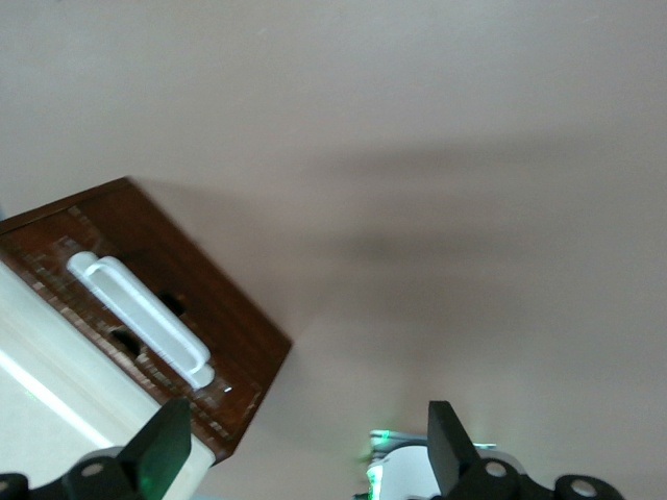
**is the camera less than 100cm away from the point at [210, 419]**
yep

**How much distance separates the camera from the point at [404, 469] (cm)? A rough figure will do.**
roughly 63cm

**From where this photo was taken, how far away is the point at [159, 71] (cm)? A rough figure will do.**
roughly 49cm

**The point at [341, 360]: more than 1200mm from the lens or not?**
nope

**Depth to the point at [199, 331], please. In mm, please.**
roughly 518mm

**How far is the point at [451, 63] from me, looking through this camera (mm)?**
roughly 414mm

